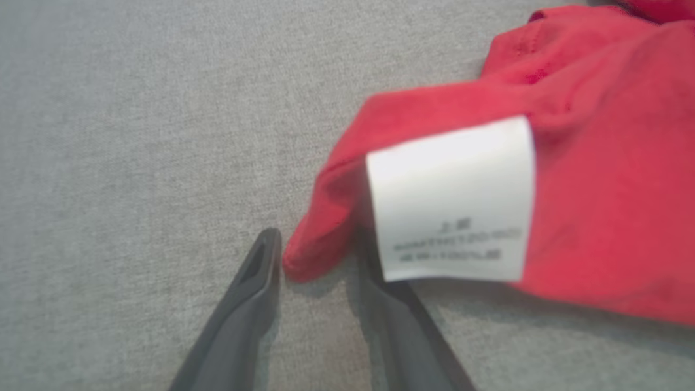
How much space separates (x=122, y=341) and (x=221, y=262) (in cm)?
3.6

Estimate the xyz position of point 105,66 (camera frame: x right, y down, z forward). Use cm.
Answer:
(-11.6, -6.2, 14.7)

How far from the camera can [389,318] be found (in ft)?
0.252

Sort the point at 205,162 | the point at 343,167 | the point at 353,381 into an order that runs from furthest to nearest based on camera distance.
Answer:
the point at 205,162
the point at 353,381
the point at 343,167

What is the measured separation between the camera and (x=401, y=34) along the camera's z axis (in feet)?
0.532

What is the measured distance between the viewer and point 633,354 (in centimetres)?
9.9

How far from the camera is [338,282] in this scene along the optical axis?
0.329 ft

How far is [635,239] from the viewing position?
0.281ft

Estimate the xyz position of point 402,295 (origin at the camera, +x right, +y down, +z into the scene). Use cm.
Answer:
(1.4, 2.5, 8.0)

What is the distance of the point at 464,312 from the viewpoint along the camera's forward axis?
3.93 inches

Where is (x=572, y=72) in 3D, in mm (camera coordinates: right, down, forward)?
(60, -33, 91)

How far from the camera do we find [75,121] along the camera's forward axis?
0.417ft

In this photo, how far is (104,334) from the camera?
8.8 cm

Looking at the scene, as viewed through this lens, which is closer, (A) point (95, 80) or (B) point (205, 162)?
(B) point (205, 162)

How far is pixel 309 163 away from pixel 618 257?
0.311 feet

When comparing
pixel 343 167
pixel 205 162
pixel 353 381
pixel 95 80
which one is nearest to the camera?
pixel 343 167

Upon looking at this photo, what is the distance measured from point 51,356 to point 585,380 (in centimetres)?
15.9

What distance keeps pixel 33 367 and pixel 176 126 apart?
0.308 ft

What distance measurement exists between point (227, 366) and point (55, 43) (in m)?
0.199

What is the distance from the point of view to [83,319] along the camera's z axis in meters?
0.089

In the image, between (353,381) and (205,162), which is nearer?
(353,381)
